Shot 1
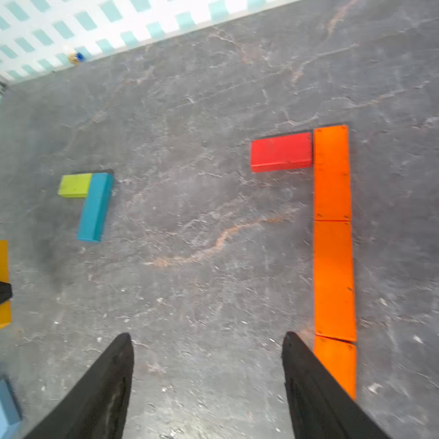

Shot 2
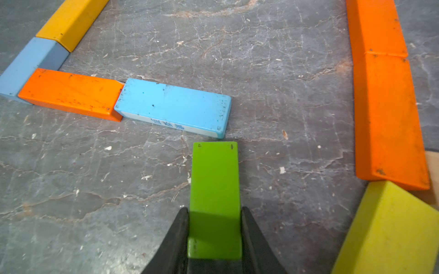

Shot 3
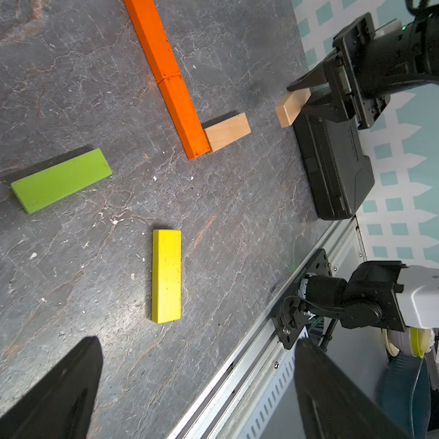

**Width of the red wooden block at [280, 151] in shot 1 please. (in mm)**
34

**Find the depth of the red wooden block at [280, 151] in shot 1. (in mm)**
253

